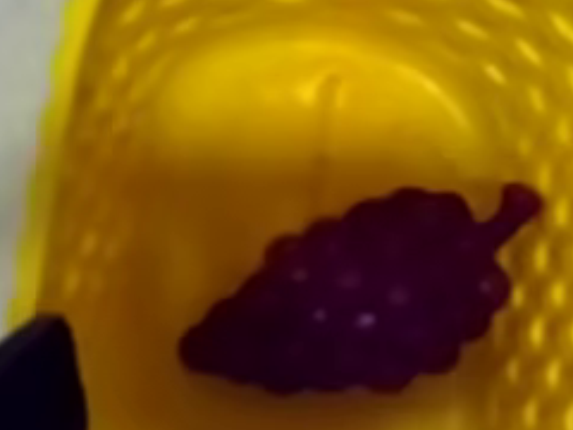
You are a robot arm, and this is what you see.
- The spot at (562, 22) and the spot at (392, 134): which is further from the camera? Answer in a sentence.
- I think the spot at (392, 134).
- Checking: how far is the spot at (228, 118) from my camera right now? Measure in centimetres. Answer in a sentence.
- The camera is 33.9 cm from the spot at (228, 118).
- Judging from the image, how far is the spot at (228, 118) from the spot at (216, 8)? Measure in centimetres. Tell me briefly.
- 4.2 cm
